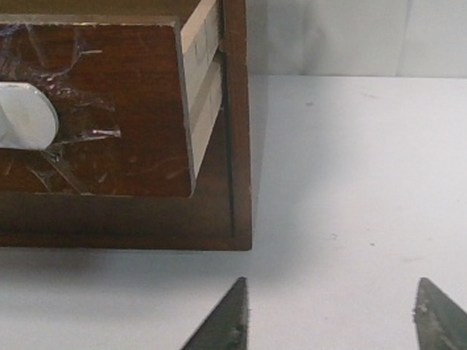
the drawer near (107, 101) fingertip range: 14.2 cm.
